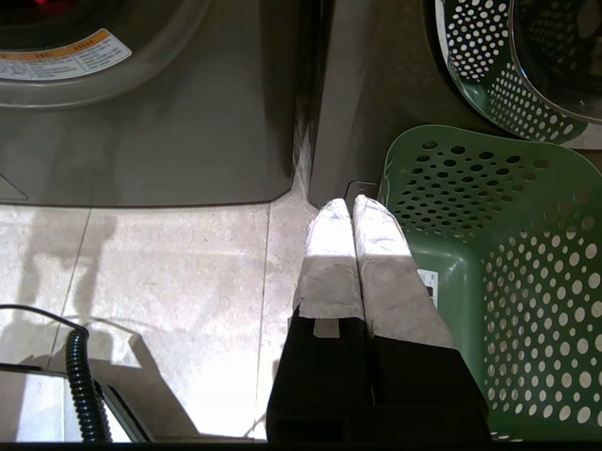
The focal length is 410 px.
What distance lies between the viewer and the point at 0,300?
0.720 meters

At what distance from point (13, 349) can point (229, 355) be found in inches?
14.06

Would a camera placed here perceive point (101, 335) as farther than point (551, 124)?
Yes

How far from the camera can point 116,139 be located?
1.930 ft

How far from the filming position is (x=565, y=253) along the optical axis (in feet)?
1.805

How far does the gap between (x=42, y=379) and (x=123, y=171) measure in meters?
0.348

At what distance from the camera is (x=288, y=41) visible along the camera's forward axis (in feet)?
1.531

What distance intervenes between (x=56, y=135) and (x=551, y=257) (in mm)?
731

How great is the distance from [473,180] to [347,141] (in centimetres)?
20.2

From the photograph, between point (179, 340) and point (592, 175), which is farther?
point (179, 340)

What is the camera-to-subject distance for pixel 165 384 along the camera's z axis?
2.204ft

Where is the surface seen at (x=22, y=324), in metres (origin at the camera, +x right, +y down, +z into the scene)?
(-0.479, 0.171, 0.703)

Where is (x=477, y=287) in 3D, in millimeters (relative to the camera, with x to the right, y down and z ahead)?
(330, 117, 743)

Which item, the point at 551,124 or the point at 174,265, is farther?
the point at 174,265

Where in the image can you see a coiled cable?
[81,376]

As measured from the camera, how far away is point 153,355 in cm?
68.9

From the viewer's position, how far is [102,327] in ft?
2.336

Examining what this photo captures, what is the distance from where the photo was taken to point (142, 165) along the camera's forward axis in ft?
2.143
